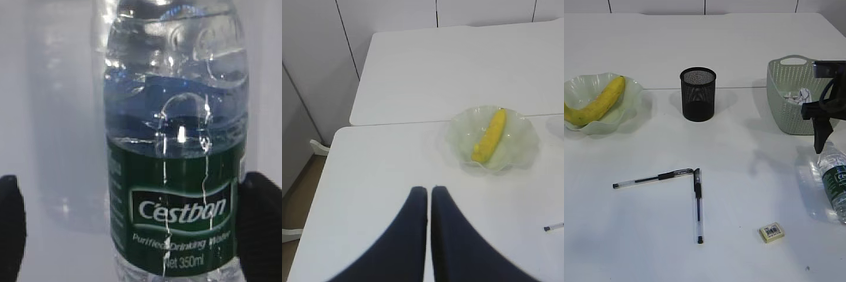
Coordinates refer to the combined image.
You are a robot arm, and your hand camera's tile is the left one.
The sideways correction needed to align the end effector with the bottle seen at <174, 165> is 18 millimeters right.
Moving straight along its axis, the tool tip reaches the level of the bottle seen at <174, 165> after 34 millimeters.
